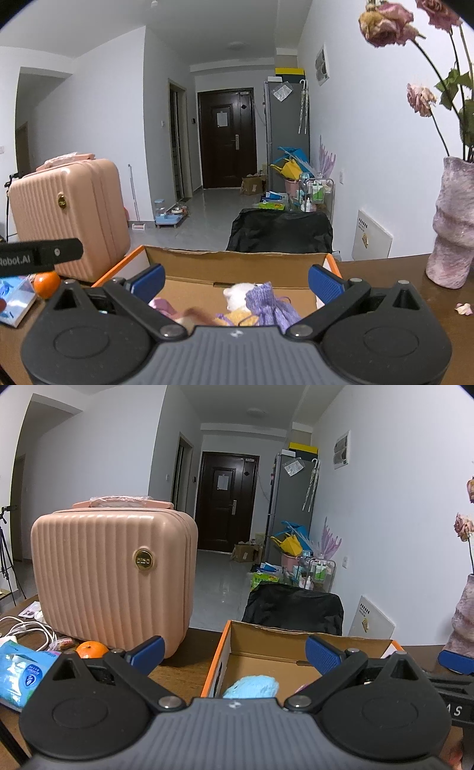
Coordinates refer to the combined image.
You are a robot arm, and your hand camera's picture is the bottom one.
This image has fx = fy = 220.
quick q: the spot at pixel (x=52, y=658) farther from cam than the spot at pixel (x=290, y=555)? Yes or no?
no
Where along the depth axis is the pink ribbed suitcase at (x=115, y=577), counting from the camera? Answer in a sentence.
Relative to the camera, the pink ribbed suitcase at (x=115, y=577) sits at a depth of 28 cm.
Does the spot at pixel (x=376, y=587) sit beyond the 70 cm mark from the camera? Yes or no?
yes
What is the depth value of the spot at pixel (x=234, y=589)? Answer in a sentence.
The camera is separated from the spot at pixel (x=234, y=589) by 278 cm.
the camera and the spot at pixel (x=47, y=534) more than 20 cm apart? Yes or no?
yes
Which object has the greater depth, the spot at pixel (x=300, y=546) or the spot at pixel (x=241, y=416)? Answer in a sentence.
Comparing the spot at pixel (x=241, y=416) and the spot at pixel (x=300, y=546), the more distant object is the spot at pixel (x=241, y=416).
